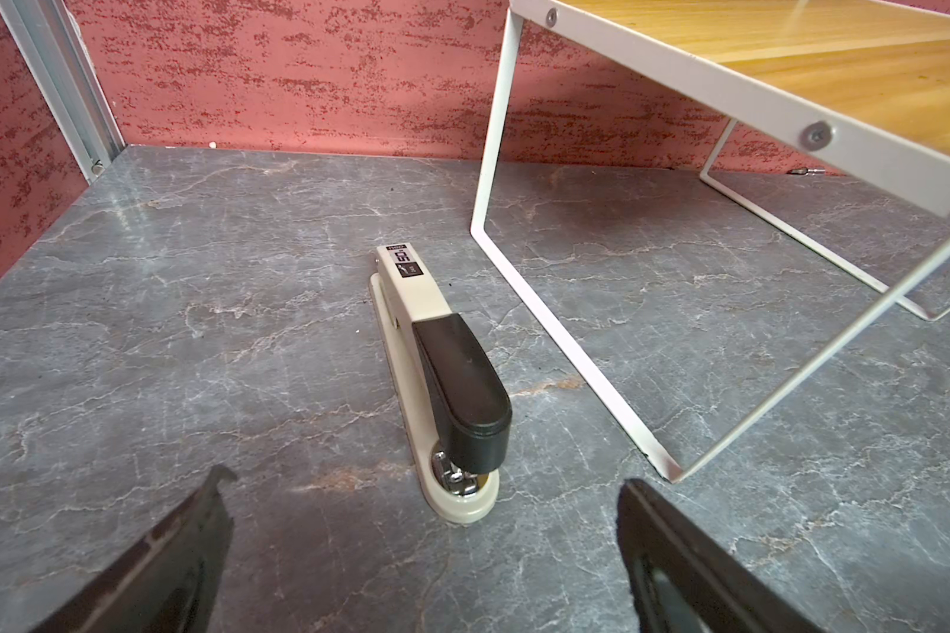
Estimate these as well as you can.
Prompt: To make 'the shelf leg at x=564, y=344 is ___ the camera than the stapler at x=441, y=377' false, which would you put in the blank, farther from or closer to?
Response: Closer to.

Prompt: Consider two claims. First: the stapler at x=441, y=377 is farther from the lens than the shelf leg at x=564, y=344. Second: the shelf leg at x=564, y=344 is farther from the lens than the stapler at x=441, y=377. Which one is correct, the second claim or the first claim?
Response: The second claim.

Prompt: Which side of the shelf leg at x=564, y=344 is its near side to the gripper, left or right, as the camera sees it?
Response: Left.

